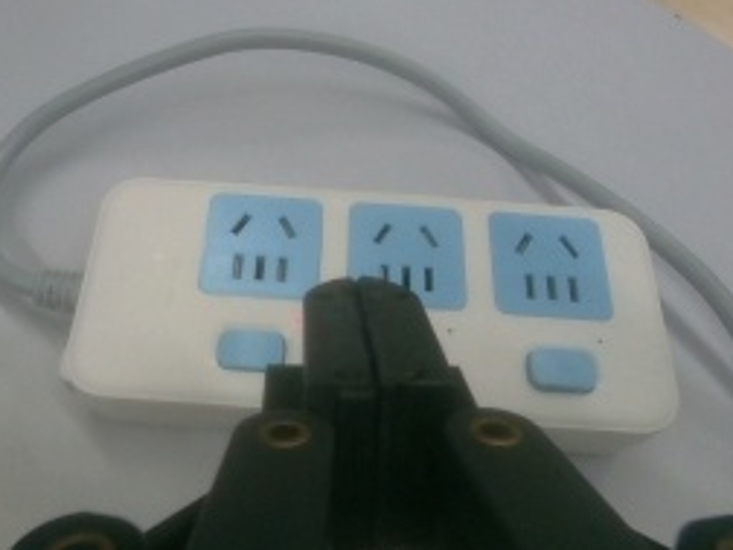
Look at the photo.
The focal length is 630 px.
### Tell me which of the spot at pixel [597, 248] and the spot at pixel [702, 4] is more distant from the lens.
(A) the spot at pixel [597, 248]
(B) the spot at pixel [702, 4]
(B) the spot at pixel [702, 4]

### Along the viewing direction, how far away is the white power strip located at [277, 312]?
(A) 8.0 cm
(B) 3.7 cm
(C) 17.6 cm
(C) 17.6 cm

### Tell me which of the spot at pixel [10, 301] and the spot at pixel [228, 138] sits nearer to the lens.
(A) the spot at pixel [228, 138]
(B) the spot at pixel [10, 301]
(B) the spot at pixel [10, 301]

